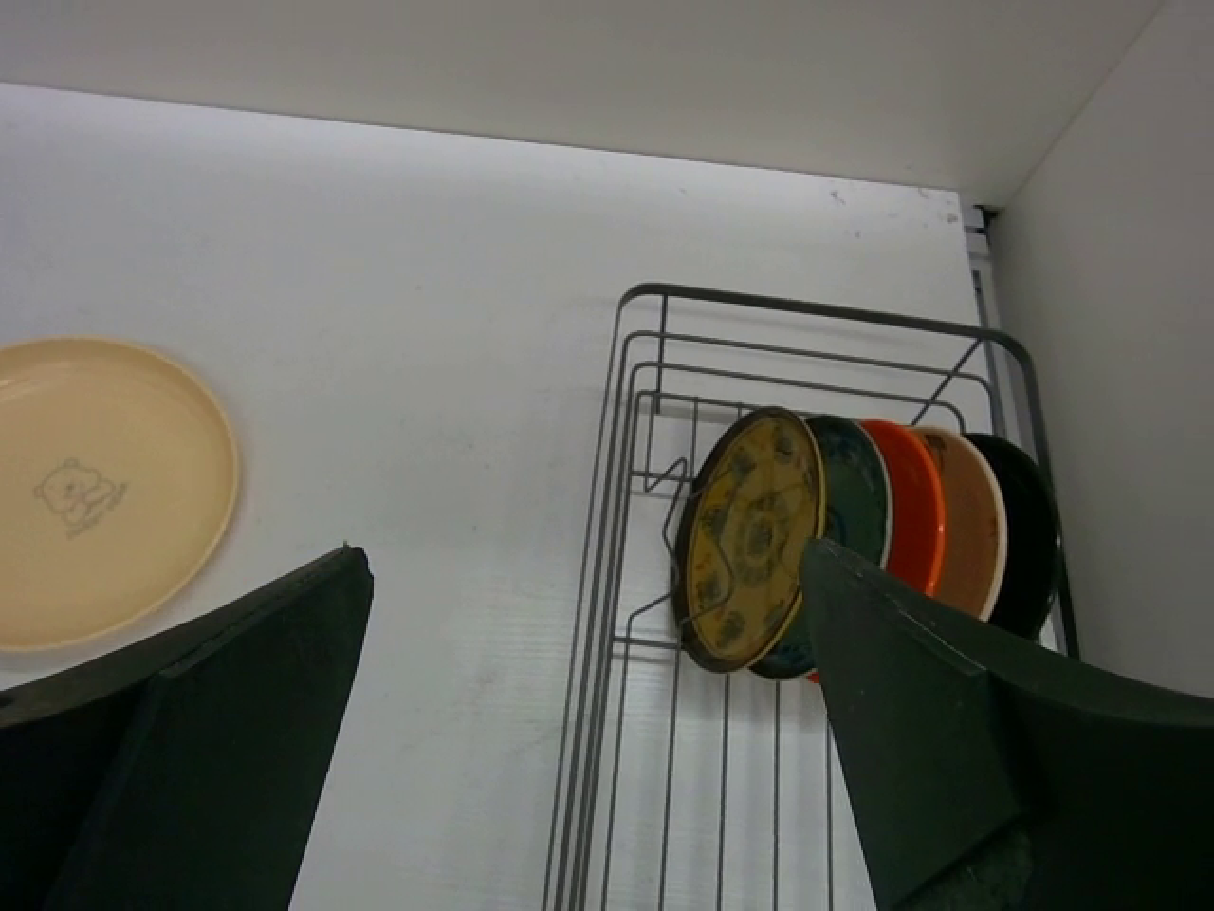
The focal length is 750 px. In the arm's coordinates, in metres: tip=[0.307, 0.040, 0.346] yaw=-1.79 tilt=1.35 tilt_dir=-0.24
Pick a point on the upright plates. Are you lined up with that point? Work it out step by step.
Upright plates: pixel (750, 541)
Where the gripper would land if it went straight down: (562, 750)
Error right in the picture ≈ 0.102 m
Error up in the picture ≈ 0.103 m
Picture right, in the arm's axes = (cos(yaw), sin(yaw)) = (cos(-1.79), sin(-1.79)) = (-0.217, -0.976)
Picture up, in the arm's axes = (-sin(yaw), cos(yaw)) = (0.976, -0.217)
Move = error right * picture right + error up * picture up = 0.102 * (-0.217, -0.976) + 0.103 * (0.976, -0.217) = (0.078, -0.122) m
New position = tip + move = (0.307, 0.040) + (0.078, -0.122) = (0.385, -0.082) m
Distance to move = sqrt(0.078^2 + (-0.122)^2) = 0.145 m
Lined up (within 0.02 m)? 0.145 >= 0.02, so no
